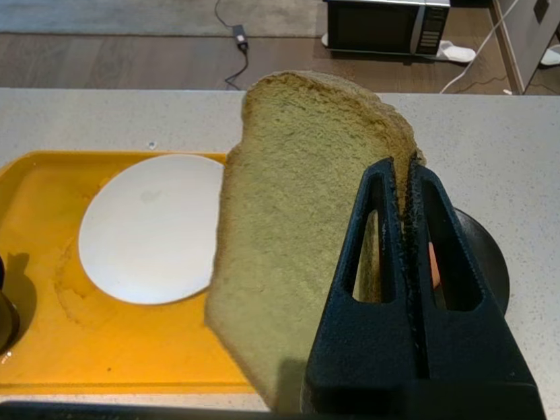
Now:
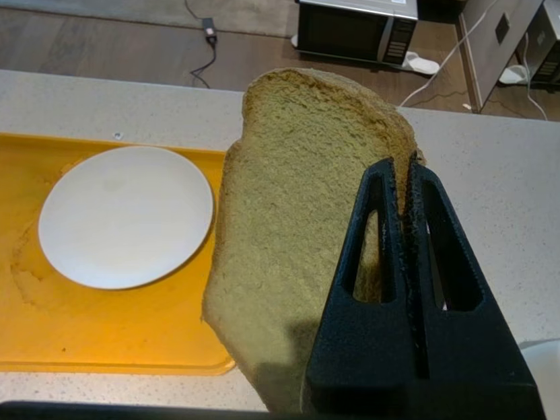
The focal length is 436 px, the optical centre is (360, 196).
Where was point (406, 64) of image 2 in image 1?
[440, 53]
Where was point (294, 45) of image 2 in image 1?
[325, 44]
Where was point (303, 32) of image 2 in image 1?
[333, 30]
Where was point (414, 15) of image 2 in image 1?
[446, 2]
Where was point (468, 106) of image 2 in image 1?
[508, 91]
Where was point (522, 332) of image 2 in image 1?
out of view
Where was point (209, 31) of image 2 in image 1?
[240, 38]
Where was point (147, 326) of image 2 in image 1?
[191, 342]
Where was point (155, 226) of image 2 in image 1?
[193, 236]
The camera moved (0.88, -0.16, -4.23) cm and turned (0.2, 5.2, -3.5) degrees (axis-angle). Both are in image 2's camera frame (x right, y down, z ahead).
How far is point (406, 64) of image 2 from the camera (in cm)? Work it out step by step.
In image 1: (440, 53)
Lens distortion: small
With the camera's turn undone = (440, 53) rotated by (-0.2, -5.2, 3.5) degrees = (408, 60)
Disparity in y = 60 - 64 = -4 px, too small to triangulate
Depth by eye: about 201.5 cm
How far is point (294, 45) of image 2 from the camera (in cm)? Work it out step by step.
In image 1: (325, 44)
Lens distortion: small
With the camera's turn undone = (325, 44) rotated by (-0.2, -5.2, 3.5) degrees = (294, 41)
Disparity in y = 41 - 45 = -4 px, too small to triangulate
Depth by eye: about 192.8 cm
